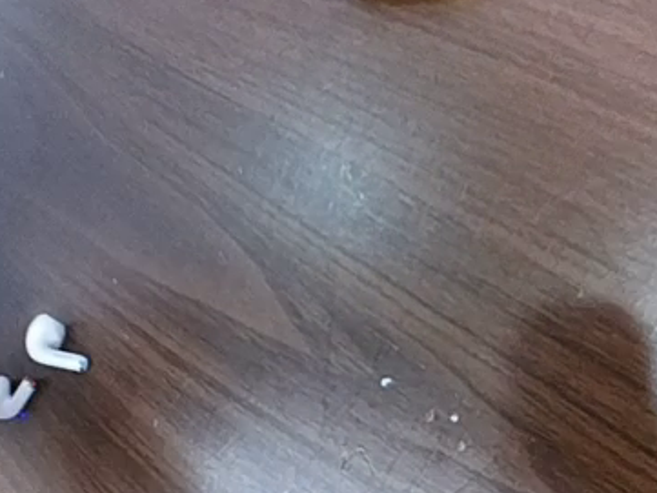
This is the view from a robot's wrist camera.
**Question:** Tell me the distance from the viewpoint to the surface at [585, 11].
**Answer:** 16.3 cm.

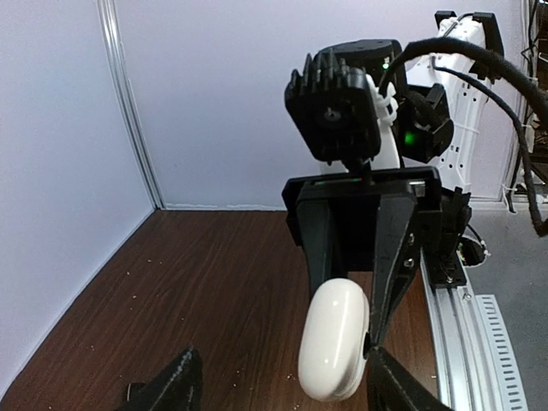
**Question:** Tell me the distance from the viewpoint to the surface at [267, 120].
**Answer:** 66.3 cm.

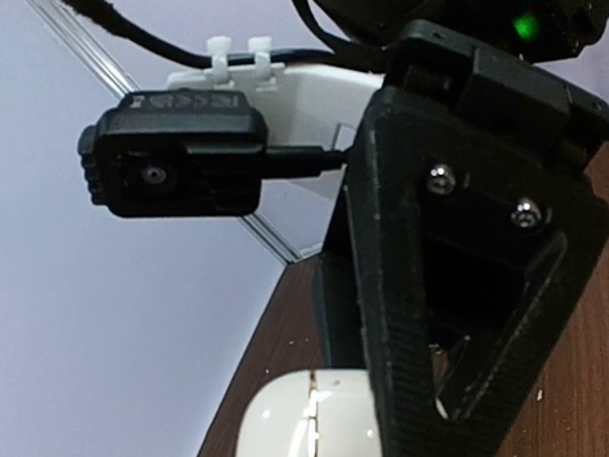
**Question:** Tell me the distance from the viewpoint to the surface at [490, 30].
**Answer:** 17.2 cm.

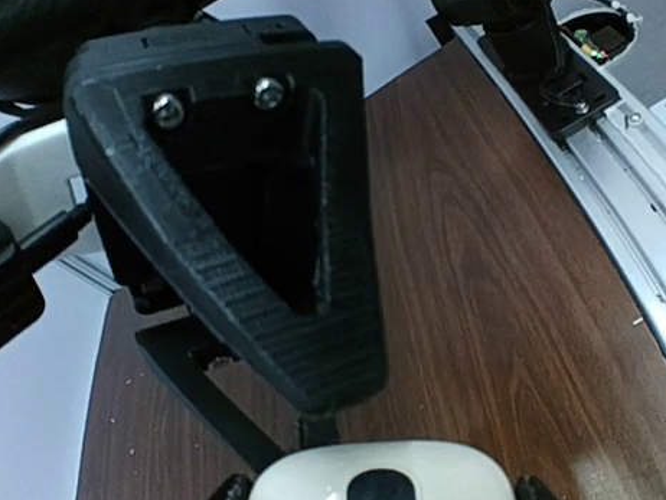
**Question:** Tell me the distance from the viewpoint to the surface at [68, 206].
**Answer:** 12.4 cm.

